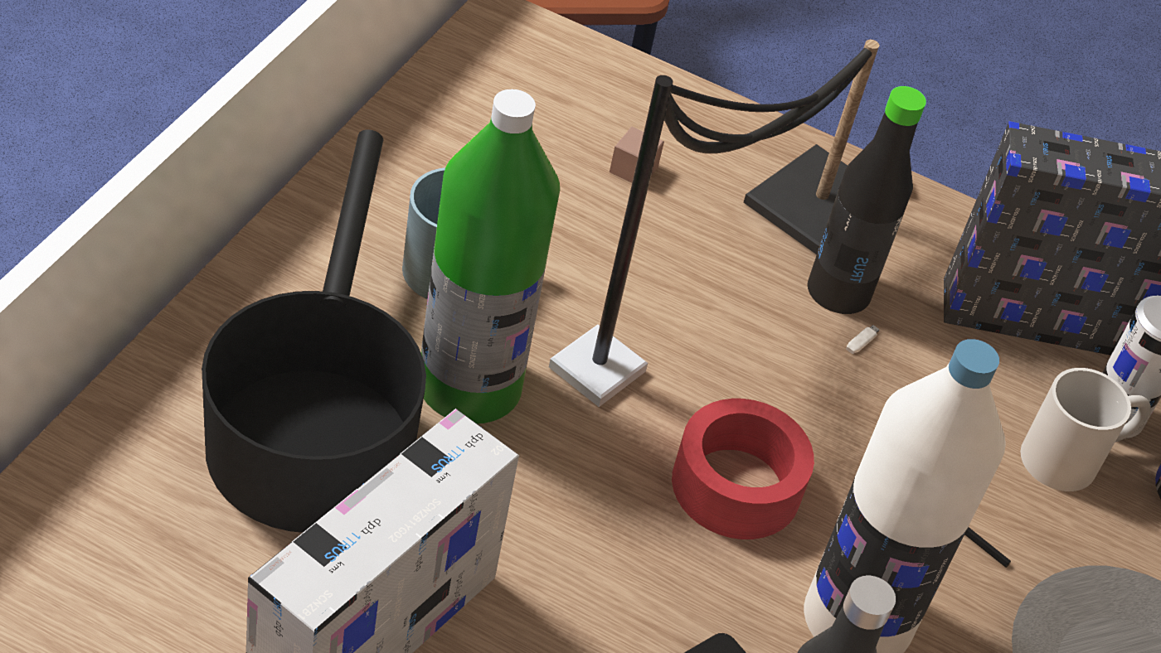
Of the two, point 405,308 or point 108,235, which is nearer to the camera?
point 108,235

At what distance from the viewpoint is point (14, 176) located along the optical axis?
2776 mm

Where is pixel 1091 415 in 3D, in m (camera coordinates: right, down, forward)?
(0.436, 0.076, 1.611)

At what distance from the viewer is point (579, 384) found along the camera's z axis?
1587 mm

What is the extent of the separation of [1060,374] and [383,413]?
1.844ft

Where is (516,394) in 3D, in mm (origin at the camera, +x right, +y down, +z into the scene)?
(-53, 56, 1558)

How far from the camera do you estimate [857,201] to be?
5.281ft

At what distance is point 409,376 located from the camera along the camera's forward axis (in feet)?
4.92

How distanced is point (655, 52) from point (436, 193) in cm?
160.7

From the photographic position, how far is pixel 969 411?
49.75 inches

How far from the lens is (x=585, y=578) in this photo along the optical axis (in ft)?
4.81

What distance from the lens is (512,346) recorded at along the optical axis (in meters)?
1.50

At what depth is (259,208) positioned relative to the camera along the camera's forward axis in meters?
1.72

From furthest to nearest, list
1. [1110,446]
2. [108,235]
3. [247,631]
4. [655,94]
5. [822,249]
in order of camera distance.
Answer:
[822,249]
[1110,446]
[108,235]
[655,94]
[247,631]

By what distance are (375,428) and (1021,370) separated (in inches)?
22.95

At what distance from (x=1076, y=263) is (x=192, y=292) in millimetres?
761

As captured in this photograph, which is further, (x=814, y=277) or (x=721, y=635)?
(x=814, y=277)
